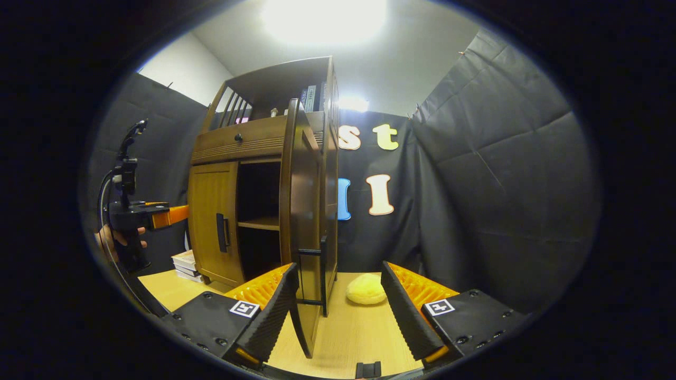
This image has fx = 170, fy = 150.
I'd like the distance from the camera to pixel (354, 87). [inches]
73.6 in

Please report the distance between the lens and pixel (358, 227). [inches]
41.9 in

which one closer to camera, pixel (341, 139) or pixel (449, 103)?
Pixel (449, 103)

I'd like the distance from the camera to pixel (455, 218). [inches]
28.5 in

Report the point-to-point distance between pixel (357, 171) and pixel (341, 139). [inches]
11.6 in

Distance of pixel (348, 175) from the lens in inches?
44.1 in

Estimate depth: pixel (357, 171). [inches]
44.4 in

